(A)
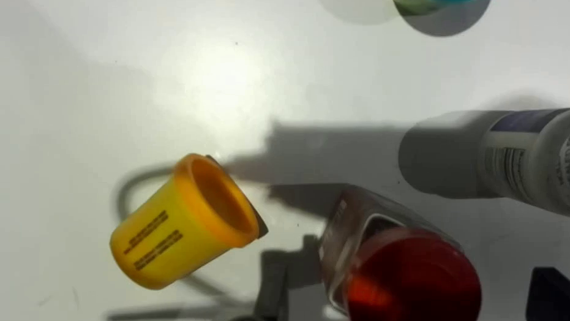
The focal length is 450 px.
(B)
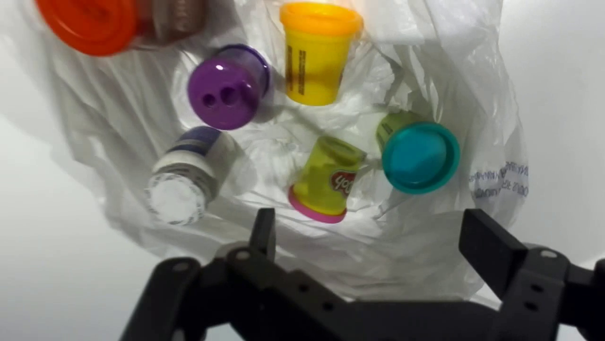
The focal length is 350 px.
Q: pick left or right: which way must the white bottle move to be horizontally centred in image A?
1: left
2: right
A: 1: left
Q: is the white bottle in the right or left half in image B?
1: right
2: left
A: 2: left
